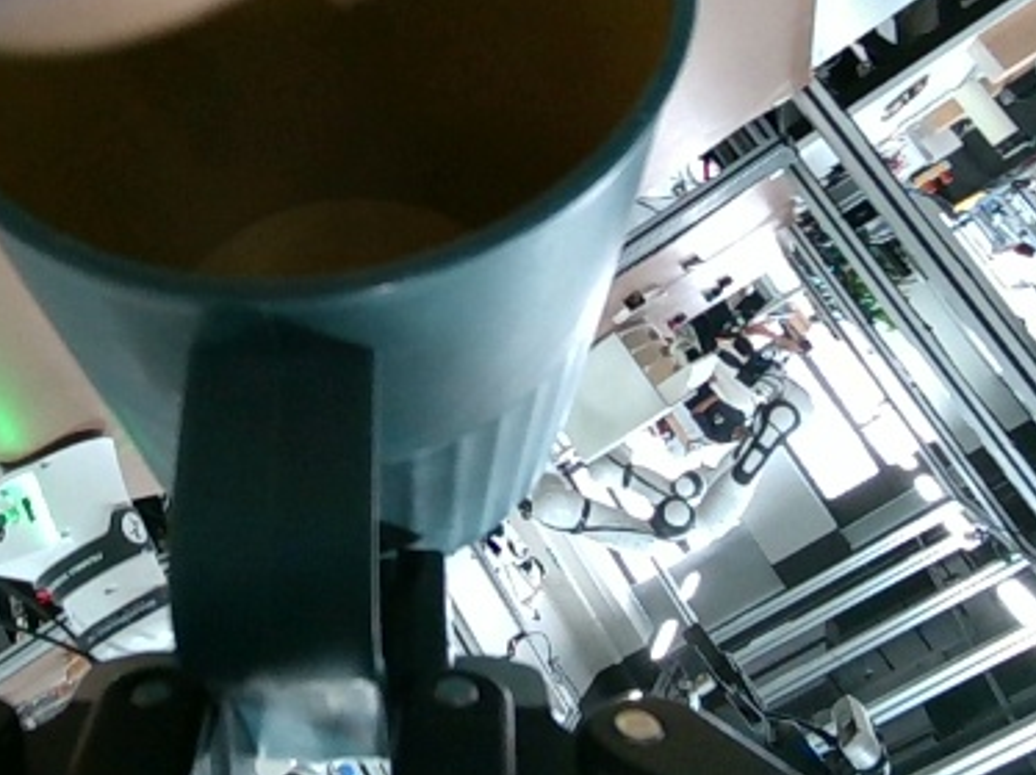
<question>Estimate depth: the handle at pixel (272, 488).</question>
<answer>Close to 9.3 centimeters.</answer>
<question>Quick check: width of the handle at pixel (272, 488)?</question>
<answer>Maybe 1.7 centimeters.</answer>
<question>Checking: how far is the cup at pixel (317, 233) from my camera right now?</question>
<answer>19.1 centimeters.</answer>
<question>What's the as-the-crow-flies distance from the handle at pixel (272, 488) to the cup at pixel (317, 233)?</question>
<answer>They're about 10.1 centimeters apart.</answer>
